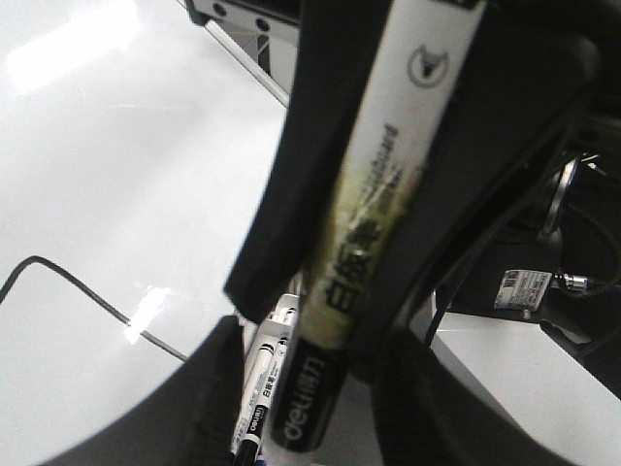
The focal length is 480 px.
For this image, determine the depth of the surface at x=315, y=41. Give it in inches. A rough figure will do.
4 in.
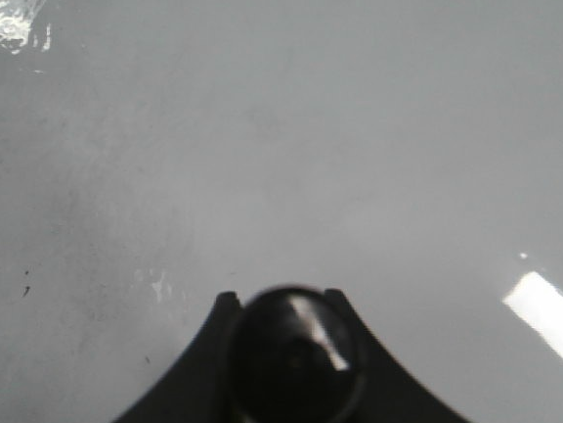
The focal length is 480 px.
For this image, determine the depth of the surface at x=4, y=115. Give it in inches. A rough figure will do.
10 in.
